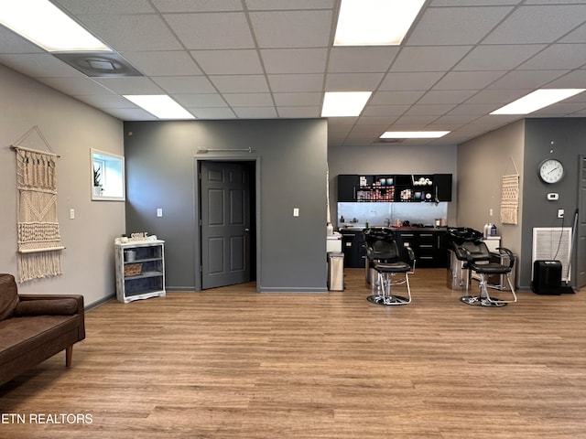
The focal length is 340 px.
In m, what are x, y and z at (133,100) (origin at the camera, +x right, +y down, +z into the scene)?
(-2.10, -1.57, 4.46)

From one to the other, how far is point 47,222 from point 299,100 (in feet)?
11.1

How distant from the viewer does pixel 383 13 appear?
104 inches

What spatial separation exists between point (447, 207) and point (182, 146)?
20.1 feet

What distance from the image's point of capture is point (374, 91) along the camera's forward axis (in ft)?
13.8

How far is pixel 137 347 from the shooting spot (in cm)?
335

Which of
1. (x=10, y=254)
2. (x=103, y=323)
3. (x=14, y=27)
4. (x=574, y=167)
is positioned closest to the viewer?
(x=14, y=27)

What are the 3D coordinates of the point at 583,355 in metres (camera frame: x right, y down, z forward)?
(2.72, 1.27, 3.18)

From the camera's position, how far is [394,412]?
230 centimetres

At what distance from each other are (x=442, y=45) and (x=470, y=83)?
3.76 ft

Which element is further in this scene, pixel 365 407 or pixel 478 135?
pixel 478 135

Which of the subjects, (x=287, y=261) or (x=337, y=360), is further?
(x=287, y=261)

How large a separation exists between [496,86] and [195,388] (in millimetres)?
4435

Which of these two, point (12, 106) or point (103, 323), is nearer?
point (12, 106)

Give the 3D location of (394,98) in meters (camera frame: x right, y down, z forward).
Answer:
(1.32, -1.58, 4.44)

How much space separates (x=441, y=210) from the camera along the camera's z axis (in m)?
8.16

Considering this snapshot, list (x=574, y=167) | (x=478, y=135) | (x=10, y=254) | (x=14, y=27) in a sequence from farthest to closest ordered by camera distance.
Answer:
(x=478, y=135), (x=574, y=167), (x=10, y=254), (x=14, y=27)

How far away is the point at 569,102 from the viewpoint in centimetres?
461

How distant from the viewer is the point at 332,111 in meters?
5.10

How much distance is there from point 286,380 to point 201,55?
2.97m

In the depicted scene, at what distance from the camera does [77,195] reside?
14.5 feet

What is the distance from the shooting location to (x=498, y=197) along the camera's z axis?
6.21m

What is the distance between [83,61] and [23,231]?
6.06 ft
